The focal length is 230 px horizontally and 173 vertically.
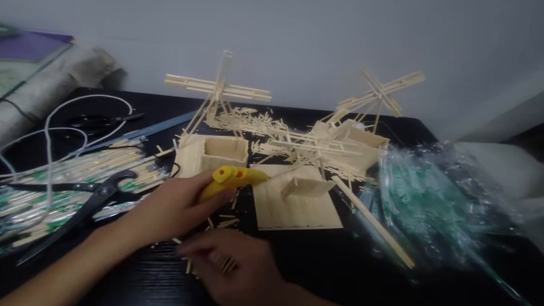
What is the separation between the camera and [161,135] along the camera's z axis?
1.574ft

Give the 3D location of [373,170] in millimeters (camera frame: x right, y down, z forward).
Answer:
(222, 51, 529)

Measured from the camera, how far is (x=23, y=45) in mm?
499

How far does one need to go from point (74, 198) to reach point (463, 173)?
80.1 cm

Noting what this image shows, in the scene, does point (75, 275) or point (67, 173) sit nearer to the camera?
point (75, 275)

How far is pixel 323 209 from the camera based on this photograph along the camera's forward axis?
1.431 ft

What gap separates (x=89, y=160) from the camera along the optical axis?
388 mm

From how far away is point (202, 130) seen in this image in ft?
1.720

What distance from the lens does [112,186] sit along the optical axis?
0.353 metres

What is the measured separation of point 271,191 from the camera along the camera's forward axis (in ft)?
1.436

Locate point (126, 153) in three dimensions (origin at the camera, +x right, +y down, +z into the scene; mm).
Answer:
(-284, 2, 419)

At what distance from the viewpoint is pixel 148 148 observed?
0.452m

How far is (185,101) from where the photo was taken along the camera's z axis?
623 mm

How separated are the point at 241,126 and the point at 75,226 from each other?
392 mm

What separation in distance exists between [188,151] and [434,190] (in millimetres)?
498

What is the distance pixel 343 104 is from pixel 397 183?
24.5 centimetres

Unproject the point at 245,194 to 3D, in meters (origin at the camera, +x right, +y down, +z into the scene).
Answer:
(-0.051, 0.102, 0.425)

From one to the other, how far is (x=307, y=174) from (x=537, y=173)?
132.6cm

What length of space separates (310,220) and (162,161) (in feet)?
1.015
